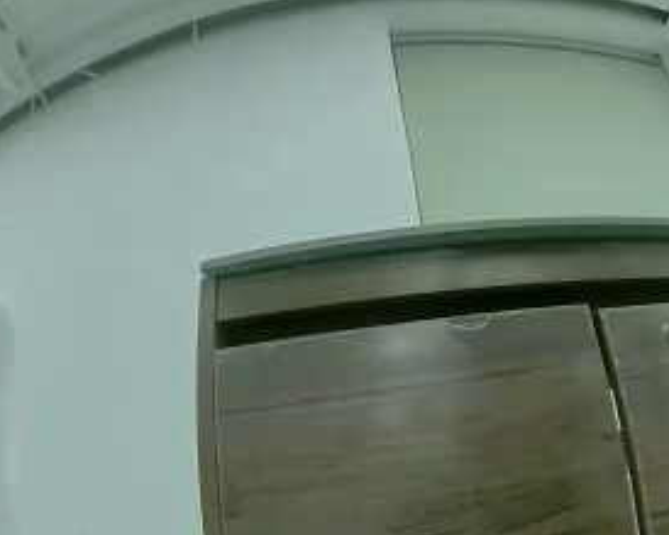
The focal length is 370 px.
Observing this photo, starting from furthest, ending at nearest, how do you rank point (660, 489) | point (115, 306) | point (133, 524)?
point (115, 306) → point (133, 524) → point (660, 489)

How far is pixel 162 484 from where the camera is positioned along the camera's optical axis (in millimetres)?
789

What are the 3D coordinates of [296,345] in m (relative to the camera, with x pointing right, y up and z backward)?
(-0.035, -0.067, -0.326)

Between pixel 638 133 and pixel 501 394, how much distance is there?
1739 millimetres

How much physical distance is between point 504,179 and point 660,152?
2.525ft

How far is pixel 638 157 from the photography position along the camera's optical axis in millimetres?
1274

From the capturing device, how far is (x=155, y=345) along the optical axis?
99.3 cm

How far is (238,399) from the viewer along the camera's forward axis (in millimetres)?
309

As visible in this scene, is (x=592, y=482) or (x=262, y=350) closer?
(x=592, y=482)

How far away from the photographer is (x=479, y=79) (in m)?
1.621

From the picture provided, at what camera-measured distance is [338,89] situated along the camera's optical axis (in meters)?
1.412

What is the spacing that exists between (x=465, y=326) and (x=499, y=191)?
44.96 inches

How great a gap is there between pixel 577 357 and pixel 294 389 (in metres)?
0.253

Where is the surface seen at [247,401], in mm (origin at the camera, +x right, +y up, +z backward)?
(-79, -112, -307)

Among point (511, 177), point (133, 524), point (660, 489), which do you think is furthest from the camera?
point (511, 177)

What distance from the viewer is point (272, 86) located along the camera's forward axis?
1.494m

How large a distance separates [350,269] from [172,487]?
0.794m

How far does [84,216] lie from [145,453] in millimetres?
946

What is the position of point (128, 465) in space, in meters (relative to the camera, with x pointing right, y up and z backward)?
(-0.567, -0.470, -0.833)

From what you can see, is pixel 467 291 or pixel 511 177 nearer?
pixel 467 291

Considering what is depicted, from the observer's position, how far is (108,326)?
3.496 ft

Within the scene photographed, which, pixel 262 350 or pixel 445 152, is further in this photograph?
pixel 445 152

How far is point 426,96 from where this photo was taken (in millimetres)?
1611
